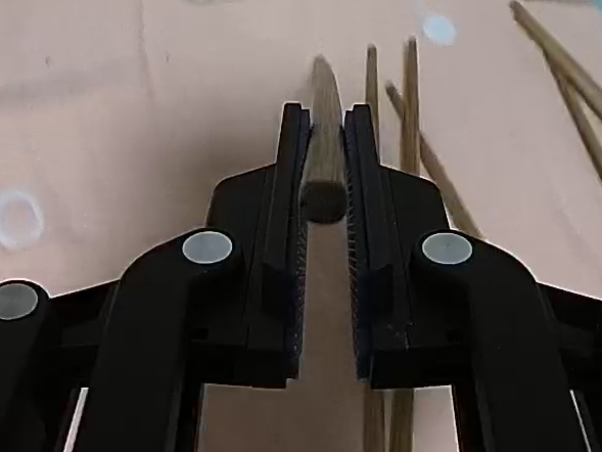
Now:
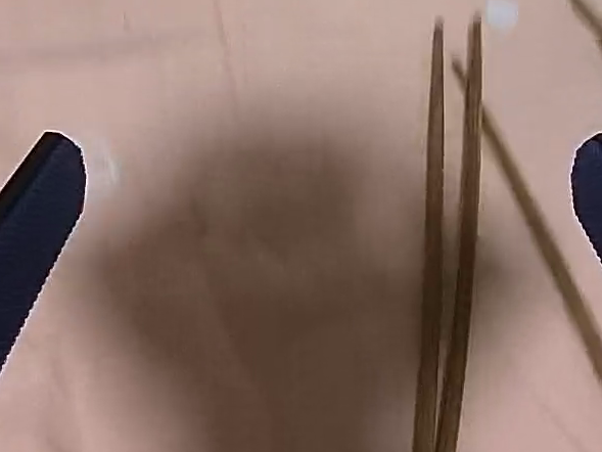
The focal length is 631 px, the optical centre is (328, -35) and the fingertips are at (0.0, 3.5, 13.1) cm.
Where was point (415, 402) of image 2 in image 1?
[363, 442]
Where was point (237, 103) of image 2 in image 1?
[161, 141]
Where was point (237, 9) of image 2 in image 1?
[160, 42]
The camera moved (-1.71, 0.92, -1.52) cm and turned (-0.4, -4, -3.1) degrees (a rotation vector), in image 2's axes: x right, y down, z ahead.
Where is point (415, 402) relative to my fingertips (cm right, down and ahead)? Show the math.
In image 1: (363, 442)
Lens distortion: too large to triangulate
Estimated depth ≈ 19.0 cm
Right of the camera ≈ 3.2 cm
Down from the camera ≈ 16.1 cm
Offset = (right, down, depth) − fingertips = (3.2, 16.1, 19.0) − (0.0, 3.5, 13.1) = (3.2, 12.6, 5.9) cm
Between the fingers? no
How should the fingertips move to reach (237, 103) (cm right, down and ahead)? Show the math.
In image 1: (161, 141)
Lens distortion: too large to triangulate
Estimated depth ≈ 29.1 cm
Right of the camera ≈ -4.3 cm
Down from the camera ≈ 6.5 cm
Offset = (right, down, depth) − fingertips = (-4.3, 6.5, 29.1) − (0.0, 3.5, 13.1) = (-4.3, 3.0, 16.0) cm
Between the fingers? no
